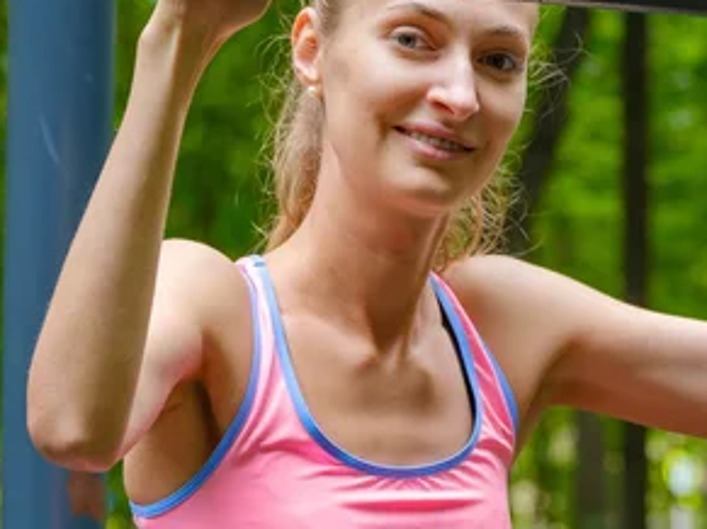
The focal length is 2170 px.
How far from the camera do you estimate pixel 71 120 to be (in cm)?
299

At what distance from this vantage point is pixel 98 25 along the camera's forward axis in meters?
3.04

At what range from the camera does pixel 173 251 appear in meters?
2.08

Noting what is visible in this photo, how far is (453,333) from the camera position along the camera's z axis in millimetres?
2261

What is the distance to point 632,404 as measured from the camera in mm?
2366

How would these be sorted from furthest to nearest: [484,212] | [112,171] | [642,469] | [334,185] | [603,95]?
[603,95] > [642,469] > [484,212] > [334,185] > [112,171]

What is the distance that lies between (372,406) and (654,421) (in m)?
0.41

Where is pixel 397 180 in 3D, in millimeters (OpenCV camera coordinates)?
(41, -78, 2024)

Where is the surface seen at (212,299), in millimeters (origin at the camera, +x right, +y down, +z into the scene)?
(-131, 33, 2023)

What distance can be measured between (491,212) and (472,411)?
0.55 m

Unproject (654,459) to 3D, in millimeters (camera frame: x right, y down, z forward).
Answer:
(2765, 1796, 19855)

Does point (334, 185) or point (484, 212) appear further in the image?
point (484, 212)

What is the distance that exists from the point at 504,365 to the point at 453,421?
0.44ft

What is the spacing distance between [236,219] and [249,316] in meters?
9.34

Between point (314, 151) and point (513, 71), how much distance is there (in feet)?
0.98

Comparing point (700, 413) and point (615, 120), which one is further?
point (615, 120)

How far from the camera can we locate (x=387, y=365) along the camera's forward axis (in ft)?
7.06

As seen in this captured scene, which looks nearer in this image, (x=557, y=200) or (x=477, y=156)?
(x=477, y=156)

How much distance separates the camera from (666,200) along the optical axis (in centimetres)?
1465

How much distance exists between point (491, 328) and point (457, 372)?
10 centimetres

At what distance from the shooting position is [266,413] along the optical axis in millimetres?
2018

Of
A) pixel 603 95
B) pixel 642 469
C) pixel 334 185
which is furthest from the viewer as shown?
pixel 603 95

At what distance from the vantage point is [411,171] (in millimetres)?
2015
